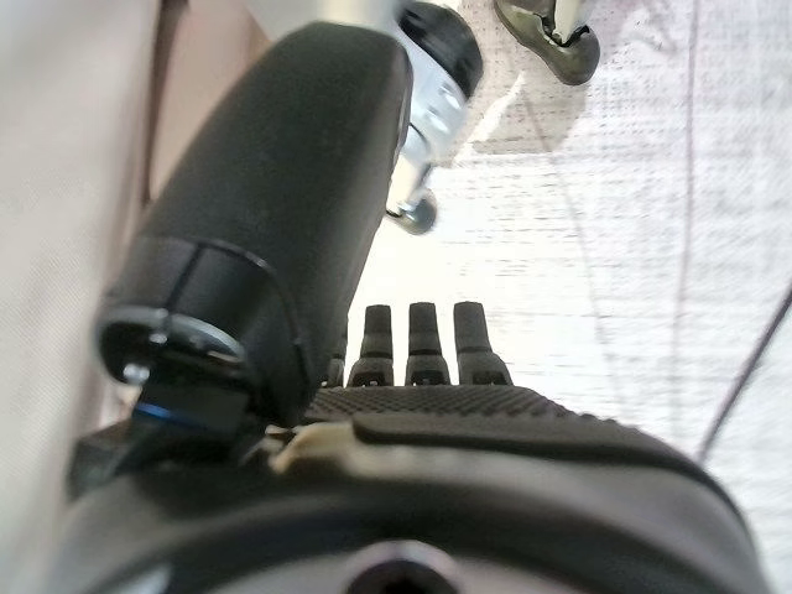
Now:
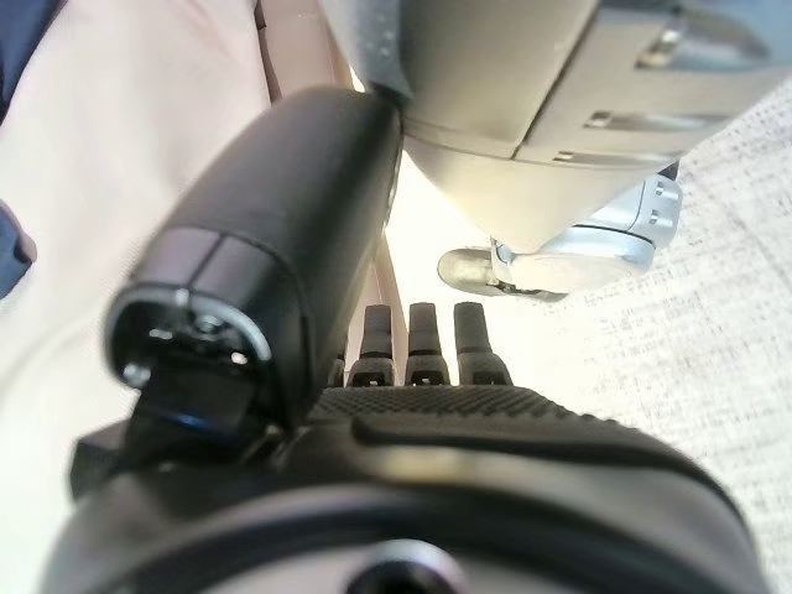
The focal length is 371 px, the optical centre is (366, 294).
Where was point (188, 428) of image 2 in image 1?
on the gripper
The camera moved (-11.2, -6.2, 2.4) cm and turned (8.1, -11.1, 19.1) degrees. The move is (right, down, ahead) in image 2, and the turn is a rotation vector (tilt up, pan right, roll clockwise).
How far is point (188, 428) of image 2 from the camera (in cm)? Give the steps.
Match in image 1: it moves with the camera, so can't triangulate
Depth ≈ 5.1 cm
